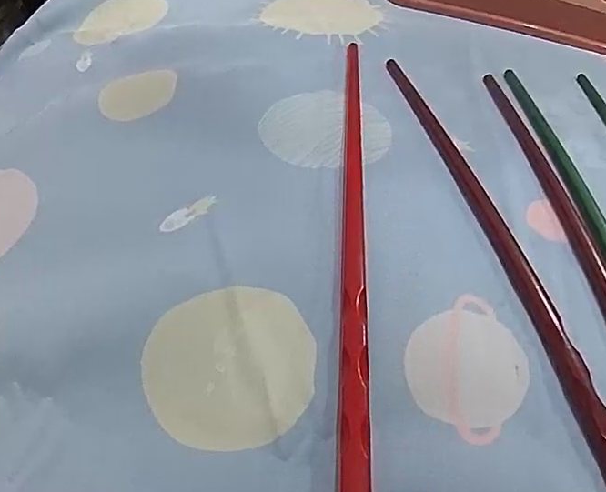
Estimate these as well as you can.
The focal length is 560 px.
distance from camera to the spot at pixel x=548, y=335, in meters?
I'd say 0.15 m.

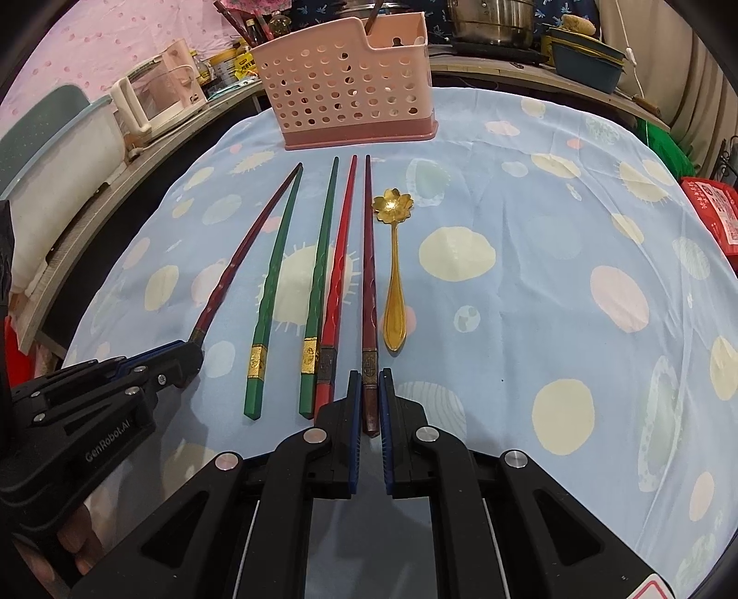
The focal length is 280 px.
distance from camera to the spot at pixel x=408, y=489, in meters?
I'd say 0.07 m.

